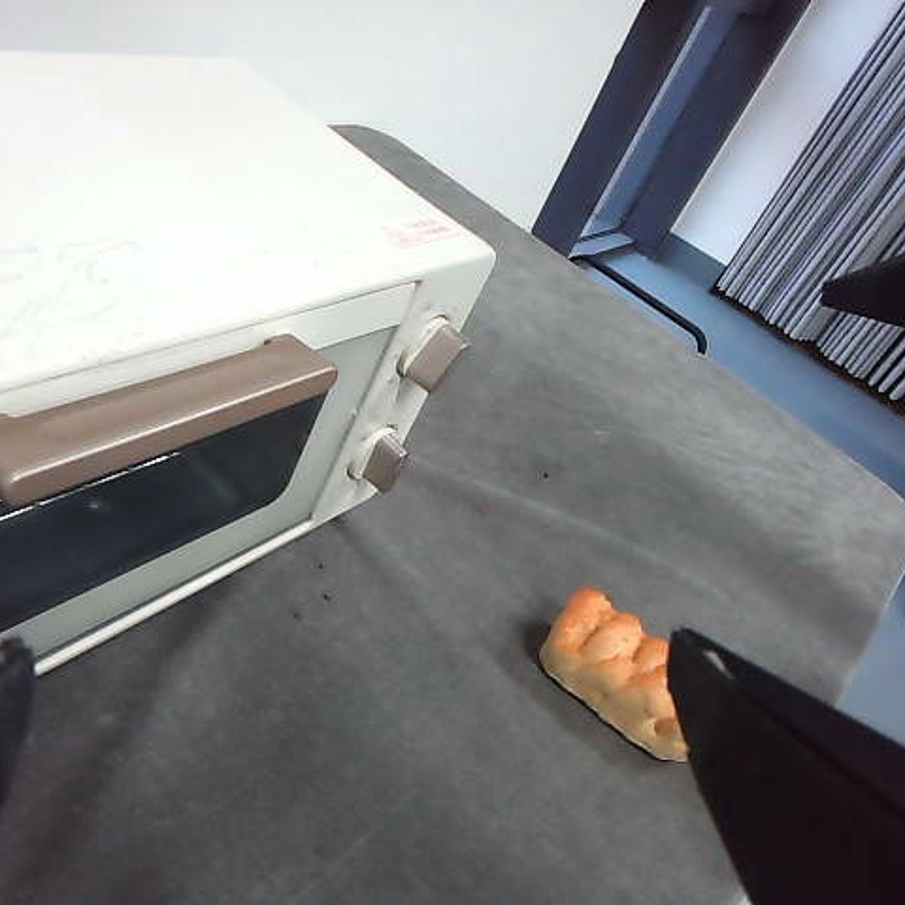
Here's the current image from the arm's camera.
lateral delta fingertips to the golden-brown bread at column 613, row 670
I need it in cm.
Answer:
14.3 centimetres right.
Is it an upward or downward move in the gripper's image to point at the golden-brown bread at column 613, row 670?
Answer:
Down.
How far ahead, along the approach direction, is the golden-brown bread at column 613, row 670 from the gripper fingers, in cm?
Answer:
29.8 centimetres.
